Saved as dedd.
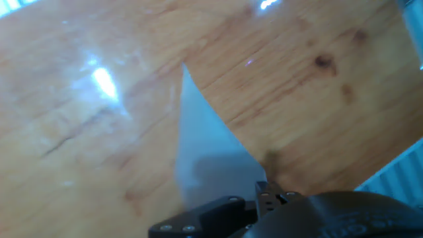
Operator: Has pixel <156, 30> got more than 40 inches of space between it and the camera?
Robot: nope
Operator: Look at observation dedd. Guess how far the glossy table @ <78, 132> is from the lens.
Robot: 19.0 inches
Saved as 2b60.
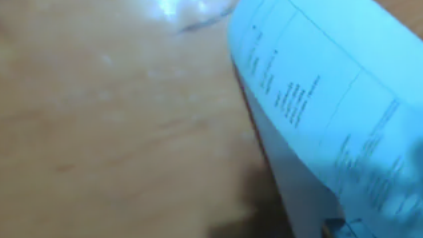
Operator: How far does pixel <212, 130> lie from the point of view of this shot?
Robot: 17.0 inches
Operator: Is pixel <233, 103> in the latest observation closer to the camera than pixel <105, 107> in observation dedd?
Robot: yep
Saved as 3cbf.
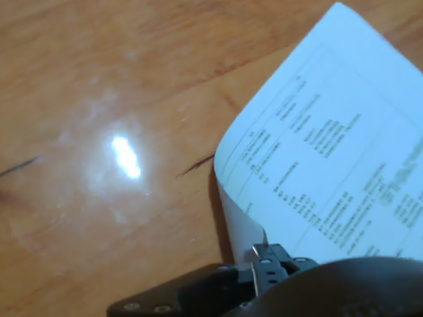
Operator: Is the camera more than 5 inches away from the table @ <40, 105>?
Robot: yep
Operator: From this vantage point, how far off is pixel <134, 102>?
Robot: 12.3 inches
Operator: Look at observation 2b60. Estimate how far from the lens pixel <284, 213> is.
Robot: 17.3 inches
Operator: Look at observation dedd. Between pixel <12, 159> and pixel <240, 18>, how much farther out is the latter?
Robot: 6.3 inches
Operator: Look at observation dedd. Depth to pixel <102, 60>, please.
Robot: 19.7 inches
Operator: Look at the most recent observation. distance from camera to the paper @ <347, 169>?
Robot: 13.1 inches
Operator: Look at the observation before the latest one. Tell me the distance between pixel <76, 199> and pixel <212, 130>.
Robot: 4.3 inches
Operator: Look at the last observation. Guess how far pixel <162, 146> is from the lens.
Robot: 12.2 inches
